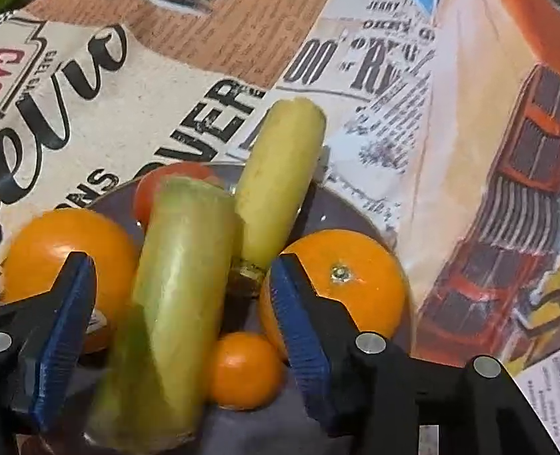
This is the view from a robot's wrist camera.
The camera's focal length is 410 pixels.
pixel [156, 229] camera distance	15.7 cm.
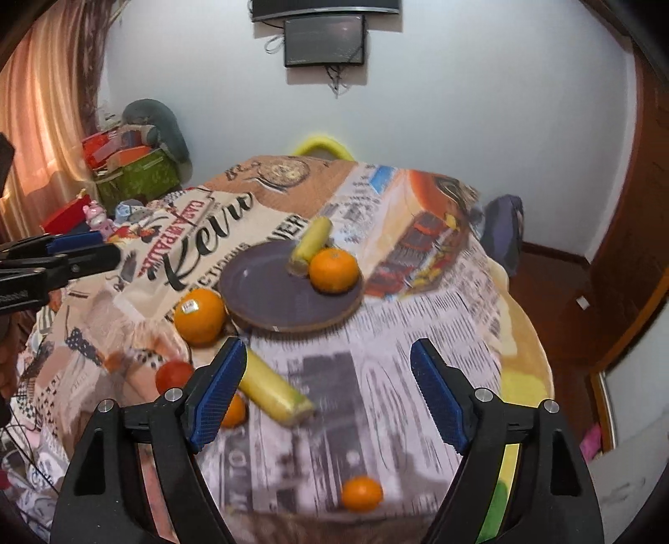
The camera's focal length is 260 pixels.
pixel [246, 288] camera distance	33.7 cm.
